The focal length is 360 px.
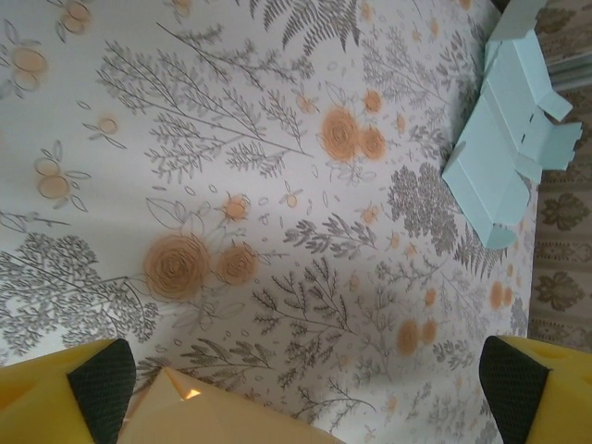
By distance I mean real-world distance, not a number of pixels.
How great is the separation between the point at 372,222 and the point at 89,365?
284 mm

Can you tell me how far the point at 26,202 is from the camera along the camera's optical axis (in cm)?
17.3

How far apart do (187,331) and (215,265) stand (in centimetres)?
4.4

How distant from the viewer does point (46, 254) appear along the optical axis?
0.585 ft

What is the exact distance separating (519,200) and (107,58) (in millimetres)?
533

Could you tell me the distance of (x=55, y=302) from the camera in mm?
181

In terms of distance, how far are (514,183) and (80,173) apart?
21.51 inches

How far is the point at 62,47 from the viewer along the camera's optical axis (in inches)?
7.13

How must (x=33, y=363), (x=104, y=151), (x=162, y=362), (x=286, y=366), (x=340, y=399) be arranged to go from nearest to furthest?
(x=33, y=363), (x=104, y=151), (x=162, y=362), (x=286, y=366), (x=340, y=399)

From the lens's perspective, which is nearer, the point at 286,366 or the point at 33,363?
the point at 33,363

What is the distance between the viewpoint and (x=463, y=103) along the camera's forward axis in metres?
0.44

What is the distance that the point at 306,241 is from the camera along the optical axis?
28.5 centimetres

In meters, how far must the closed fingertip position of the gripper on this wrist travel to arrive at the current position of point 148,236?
0.15

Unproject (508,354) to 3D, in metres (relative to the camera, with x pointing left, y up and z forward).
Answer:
(-0.048, -0.030, 0.081)

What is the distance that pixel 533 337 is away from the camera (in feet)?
2.09

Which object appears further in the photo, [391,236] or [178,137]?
[391,236]

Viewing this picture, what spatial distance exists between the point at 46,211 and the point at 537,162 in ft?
2.09

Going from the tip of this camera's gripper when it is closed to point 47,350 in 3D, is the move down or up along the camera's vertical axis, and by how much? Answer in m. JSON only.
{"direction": "down", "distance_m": 0.030}

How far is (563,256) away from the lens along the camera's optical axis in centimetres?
62.3

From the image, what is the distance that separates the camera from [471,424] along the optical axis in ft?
1.54

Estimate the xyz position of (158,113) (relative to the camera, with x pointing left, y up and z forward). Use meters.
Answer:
(0.083, 0.065, 0.212)

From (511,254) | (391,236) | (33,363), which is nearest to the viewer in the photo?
(33,363)

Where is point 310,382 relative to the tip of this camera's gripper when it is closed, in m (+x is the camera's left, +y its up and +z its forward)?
(-0.007, -0.095, 0.197)

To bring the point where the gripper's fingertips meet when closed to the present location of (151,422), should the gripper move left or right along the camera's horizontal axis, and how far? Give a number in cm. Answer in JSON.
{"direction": "left", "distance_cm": 7.6}

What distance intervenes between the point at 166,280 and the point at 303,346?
126mm

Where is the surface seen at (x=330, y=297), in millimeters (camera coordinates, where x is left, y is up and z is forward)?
(-27, -63, 304)

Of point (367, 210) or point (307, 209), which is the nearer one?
point (307, 209)
